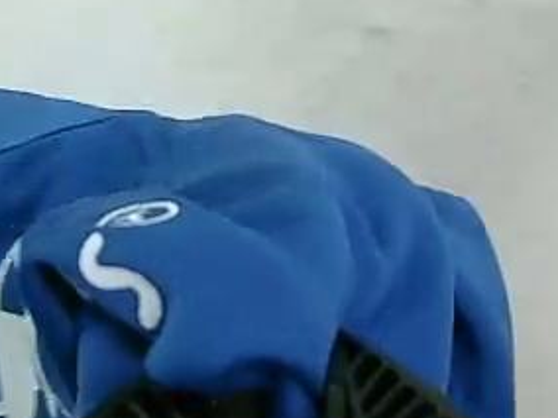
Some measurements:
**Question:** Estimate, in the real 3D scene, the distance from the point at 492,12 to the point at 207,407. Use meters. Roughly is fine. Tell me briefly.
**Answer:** 0.20 metres

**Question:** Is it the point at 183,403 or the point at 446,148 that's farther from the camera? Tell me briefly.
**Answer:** The farther one is the point at 446,148.

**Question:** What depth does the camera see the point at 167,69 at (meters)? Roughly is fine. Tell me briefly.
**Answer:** I'd estimate 0.30 metres.

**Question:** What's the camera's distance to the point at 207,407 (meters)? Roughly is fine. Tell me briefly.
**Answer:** The camera is 0.12 metres from the point at 207,407.

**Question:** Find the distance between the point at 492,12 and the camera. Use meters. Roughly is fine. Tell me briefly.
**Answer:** About 0.28 metres from the camera.

